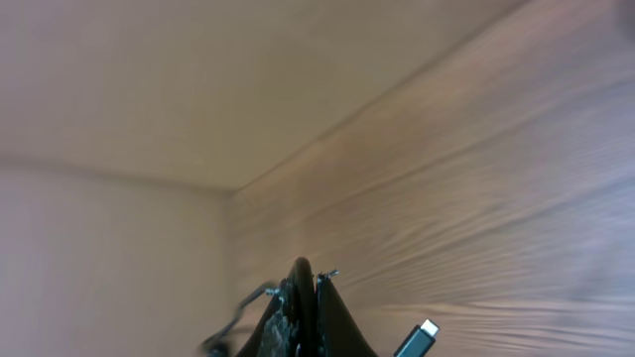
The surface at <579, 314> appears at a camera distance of 34.5 centimeters.
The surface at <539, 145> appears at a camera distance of 39.6 centimeters.
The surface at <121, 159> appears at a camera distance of 79.5 centimeters.
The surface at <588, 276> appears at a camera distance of 34.3 centimeters.
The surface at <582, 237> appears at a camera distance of 35.0 centimeters.
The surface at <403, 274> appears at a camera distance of 52.9 centimeters.
